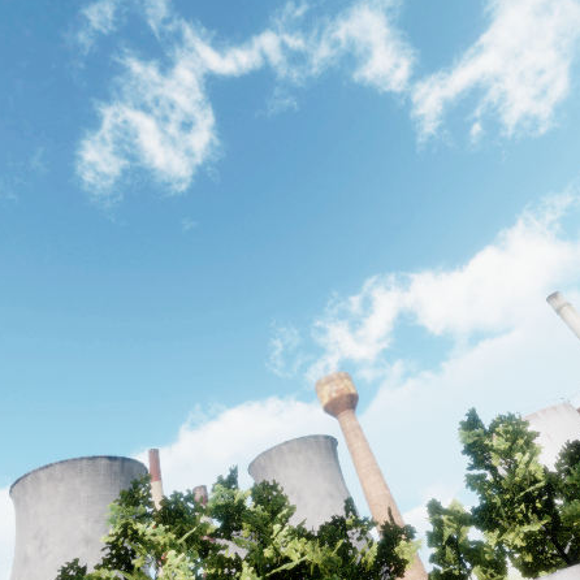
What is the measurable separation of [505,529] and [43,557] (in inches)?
3076

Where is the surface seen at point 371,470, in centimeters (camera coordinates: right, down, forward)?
(1387, 3103, 6698)

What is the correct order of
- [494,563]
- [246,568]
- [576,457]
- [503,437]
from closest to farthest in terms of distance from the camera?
[246,568], [576,457], [503,437], [494,563]

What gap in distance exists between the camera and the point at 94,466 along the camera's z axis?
7730 cm

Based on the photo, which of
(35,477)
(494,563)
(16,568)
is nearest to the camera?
(494,563)

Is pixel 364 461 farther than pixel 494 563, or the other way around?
pixel 364 461

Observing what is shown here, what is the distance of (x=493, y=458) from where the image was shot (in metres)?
19.3

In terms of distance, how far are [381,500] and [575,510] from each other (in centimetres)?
5307

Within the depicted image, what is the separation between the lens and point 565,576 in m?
13.7

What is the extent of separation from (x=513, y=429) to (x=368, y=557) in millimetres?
10019

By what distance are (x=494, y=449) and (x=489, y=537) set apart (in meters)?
3.95

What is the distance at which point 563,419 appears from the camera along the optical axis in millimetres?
45733

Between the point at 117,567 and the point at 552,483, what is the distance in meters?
17.2

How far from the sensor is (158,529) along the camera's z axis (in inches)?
496

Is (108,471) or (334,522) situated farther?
(108,471)

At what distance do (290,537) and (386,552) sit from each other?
8130 mm

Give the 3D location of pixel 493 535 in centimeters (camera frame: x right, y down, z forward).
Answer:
(909, 1105, 1712)

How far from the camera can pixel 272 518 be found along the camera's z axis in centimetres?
1611

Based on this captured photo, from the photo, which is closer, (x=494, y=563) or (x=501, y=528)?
(x=501, y=528)

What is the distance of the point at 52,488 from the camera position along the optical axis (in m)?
73.7

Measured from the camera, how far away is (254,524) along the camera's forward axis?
1664cm

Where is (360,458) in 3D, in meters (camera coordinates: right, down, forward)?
(12.37, 29.66, 68.63)

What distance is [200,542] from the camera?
13255mm
